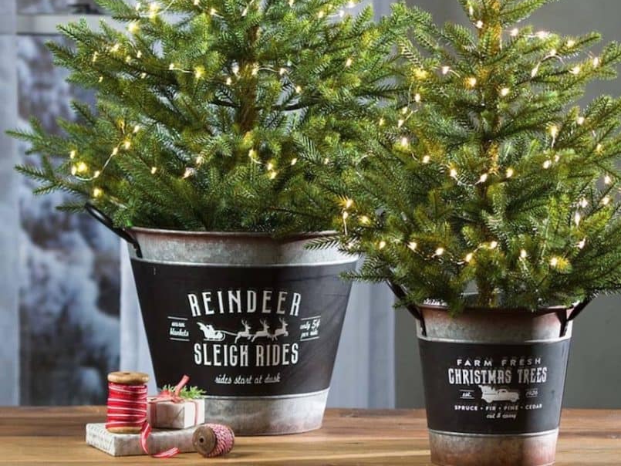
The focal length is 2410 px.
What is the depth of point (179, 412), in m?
3.185
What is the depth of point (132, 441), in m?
3.153
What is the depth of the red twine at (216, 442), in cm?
312.8
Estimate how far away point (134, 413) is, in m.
3.170
